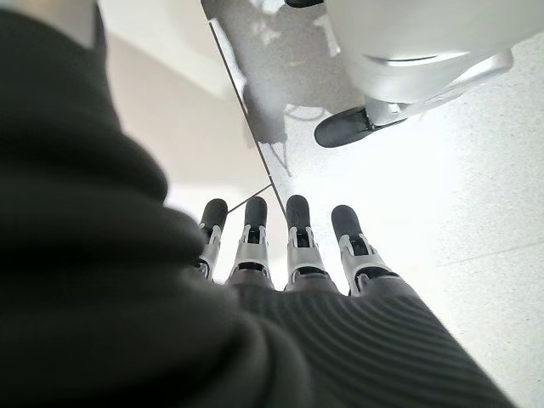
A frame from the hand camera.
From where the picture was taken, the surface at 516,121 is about 452mm away.
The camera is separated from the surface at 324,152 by 571mm.
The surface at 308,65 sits 540mm from the camera.
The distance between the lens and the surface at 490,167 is 485mm.
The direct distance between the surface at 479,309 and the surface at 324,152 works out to 490mm.
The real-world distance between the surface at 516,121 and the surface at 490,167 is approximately 90mm.
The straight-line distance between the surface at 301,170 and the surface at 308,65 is 224mm.
